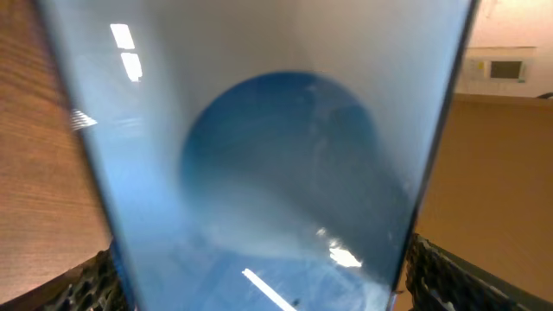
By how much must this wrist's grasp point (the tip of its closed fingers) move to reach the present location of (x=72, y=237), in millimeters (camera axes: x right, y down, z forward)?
(-175, 36, 143)

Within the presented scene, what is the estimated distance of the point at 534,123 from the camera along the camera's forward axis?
0.673 metres

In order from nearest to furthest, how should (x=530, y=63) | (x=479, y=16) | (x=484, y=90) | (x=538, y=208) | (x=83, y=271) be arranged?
(x=83, y=271) < (x=479, y=16) < (x=530, y=63) < (x=538, y=208) < (x=484, y=90)

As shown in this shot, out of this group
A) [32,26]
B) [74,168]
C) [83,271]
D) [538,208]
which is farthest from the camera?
[538,208]

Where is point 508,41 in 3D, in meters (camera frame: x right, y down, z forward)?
(0.450, -0.224, 0.540)

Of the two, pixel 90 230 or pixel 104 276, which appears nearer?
pixel 104 276

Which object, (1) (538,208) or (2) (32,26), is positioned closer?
(2) (32,26)

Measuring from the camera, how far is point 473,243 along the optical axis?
67.1 centimetres

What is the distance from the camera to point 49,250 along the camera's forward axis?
228 millimetres

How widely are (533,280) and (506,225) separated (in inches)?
4.60

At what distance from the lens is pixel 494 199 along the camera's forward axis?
0.672 m

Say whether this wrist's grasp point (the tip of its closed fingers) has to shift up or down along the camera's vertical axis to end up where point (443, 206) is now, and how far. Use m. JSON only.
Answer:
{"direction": "down", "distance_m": 0.101}

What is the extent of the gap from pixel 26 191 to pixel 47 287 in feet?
0.659

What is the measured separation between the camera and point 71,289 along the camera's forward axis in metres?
0.063

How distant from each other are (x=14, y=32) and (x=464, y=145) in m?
0.890

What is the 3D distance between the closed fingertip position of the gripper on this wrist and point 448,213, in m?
0.780

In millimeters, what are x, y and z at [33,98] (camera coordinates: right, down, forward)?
(-175, -41, 199)

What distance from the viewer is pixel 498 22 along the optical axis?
507mm

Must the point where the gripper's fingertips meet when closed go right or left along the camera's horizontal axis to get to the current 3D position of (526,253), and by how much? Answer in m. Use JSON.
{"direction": "right", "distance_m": 0.547}

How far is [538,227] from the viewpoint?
60.8 centimetres

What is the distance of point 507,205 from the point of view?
65.4cm

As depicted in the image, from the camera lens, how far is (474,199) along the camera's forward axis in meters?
0.698

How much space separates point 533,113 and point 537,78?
0.369ft

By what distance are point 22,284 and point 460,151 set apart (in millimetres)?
887

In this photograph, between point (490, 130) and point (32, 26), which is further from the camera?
point (490, 130)

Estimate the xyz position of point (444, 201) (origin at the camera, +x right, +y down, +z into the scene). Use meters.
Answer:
(0.445, 0.121, 0.741)
